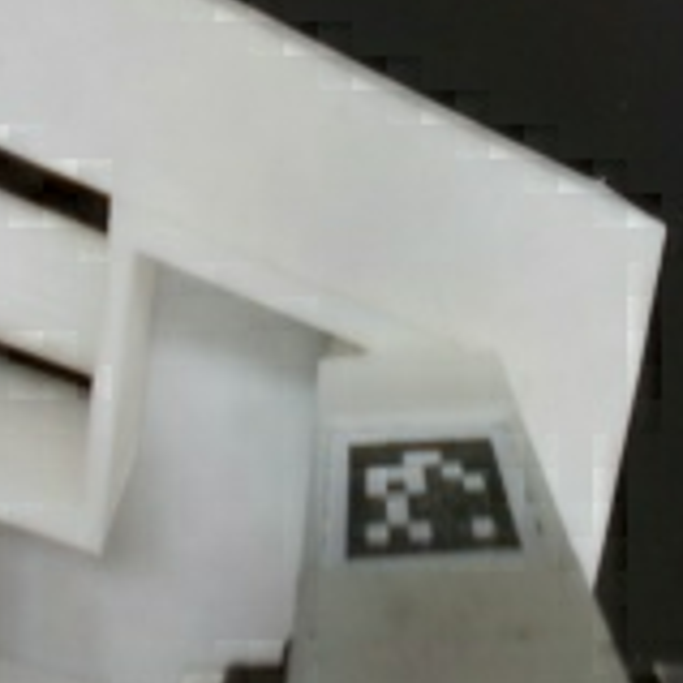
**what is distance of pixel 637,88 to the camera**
roughly 13.9 cm

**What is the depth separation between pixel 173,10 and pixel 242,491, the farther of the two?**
roughly 4.3 cm

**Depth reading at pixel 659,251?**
roughly 11.5 cm

